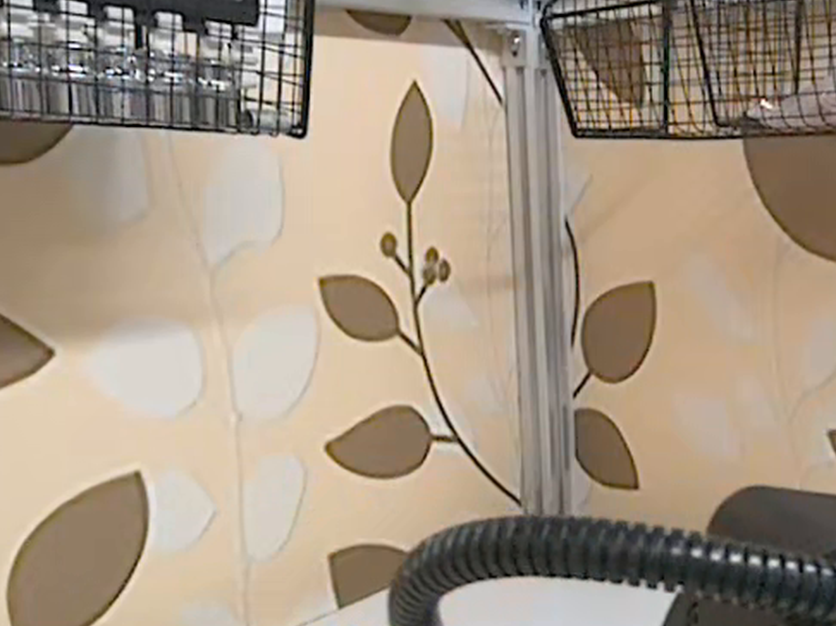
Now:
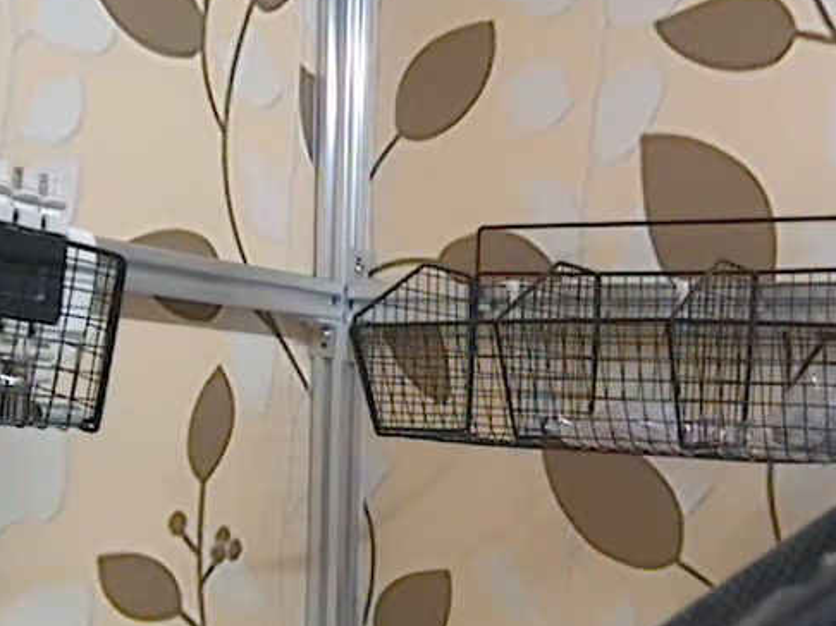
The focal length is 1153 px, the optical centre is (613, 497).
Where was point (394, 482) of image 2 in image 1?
[594, 193]
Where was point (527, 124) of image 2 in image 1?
out of view
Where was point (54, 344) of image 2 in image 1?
[256, 47]
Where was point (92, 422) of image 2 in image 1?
[299, 129]
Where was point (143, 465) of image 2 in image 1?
[351, 187]
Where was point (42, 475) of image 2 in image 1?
[260, 199]
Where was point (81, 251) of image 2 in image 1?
out of view
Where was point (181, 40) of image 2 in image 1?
out of view
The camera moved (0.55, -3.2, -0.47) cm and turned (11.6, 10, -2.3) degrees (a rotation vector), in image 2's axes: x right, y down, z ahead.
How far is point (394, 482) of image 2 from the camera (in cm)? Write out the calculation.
Match in image 1: (594, 193)
Lens distortion: small, but non-square pixels can throw off triangulation
Depth: about 99.8 cm
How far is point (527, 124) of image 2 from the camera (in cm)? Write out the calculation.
Match in image 1: out of view, so can't triangulate
Depth: about 92.1 cm
